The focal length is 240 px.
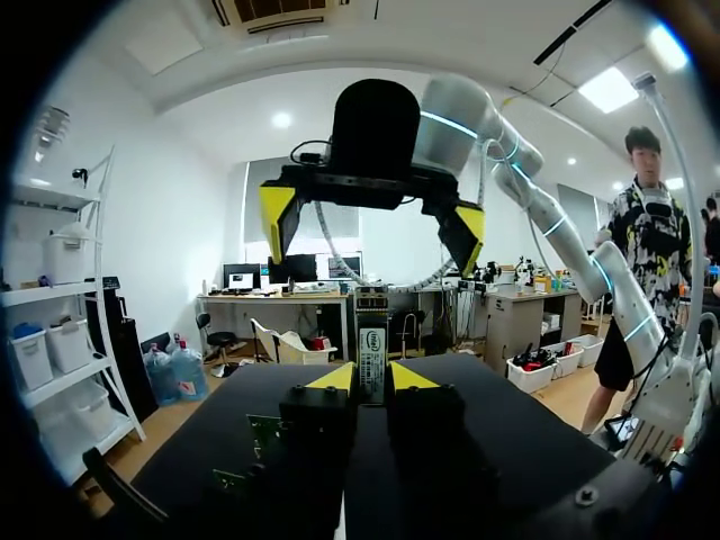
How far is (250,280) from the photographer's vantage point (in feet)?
8.774

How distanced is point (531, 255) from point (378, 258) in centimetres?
234.2

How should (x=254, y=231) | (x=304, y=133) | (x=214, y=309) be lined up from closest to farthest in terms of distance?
1. (x=304, y=133)
2. (x=214, y=309)
3. (x=254, y=231)

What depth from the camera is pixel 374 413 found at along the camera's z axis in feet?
1.296

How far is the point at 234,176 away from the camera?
286.9 centimetres

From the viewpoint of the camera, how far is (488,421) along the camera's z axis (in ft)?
1.059

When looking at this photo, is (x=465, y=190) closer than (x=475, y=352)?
No

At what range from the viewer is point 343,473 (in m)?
0.239

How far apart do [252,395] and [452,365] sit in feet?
1.665

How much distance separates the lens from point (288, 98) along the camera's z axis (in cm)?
160.1

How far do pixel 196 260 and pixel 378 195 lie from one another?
9.464ft

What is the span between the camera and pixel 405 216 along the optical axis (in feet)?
9.829

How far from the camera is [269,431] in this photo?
0.532 feet

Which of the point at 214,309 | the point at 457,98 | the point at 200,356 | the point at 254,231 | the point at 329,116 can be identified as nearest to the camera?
the point at 457,98

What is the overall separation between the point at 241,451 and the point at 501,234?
354.2 centimetres

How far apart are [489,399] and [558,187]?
4.522m

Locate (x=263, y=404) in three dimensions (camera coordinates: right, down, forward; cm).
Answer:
(-22.3, 26.9, 40.3)

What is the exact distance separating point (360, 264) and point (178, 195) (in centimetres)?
229.6

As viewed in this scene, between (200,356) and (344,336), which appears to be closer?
(200,356)

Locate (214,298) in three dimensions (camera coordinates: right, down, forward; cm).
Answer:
(-172.7, 25.8, 218.9)

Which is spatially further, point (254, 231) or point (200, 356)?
point (254, 231)

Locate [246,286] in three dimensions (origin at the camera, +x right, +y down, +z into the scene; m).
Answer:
(-1.536, 0.137, 2.646)

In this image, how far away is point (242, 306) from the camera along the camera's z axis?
2868 millimetres
